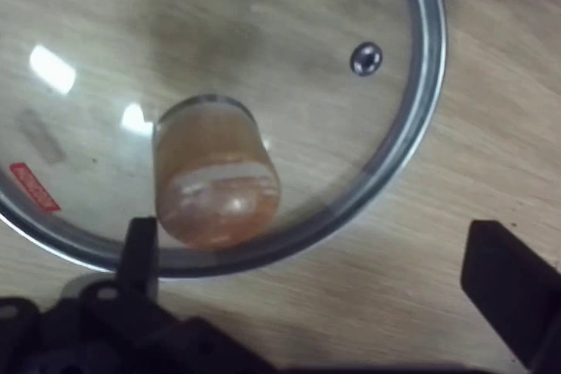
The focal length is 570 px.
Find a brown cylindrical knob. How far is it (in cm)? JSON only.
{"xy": [219, 192], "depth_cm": 17.5}
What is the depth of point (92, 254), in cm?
25.5
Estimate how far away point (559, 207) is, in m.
0.28
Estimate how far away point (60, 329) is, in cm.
11.2
